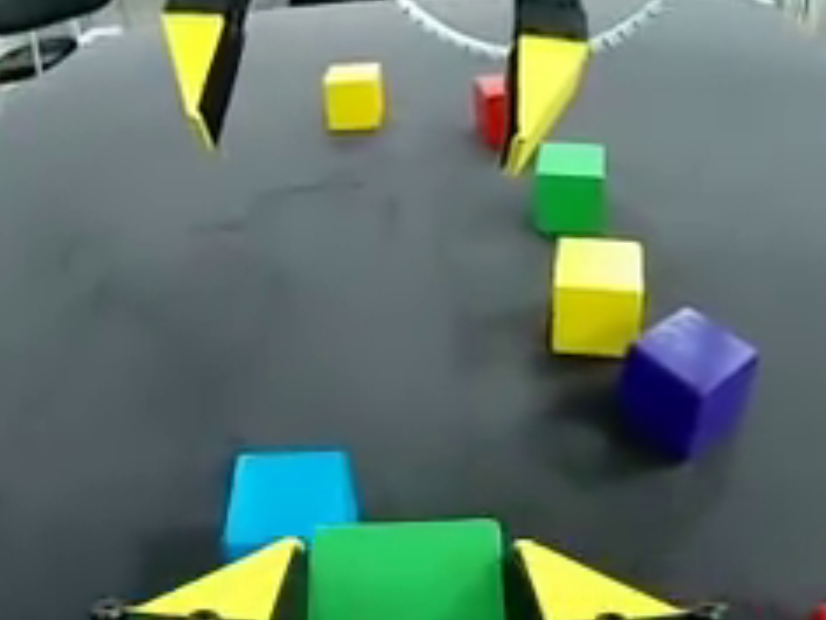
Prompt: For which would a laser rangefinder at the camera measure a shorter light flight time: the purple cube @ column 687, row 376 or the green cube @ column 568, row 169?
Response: the purple cube

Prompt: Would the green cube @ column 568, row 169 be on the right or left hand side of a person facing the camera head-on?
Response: left

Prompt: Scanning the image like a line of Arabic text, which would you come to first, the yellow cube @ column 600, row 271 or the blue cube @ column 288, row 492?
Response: the yellow cube

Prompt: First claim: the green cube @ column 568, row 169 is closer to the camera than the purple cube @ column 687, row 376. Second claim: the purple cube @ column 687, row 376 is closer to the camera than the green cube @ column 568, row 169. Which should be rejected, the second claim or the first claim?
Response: the first claim

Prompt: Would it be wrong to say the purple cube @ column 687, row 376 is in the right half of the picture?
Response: no

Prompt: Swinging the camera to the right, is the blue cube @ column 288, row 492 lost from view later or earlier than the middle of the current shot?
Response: earlier

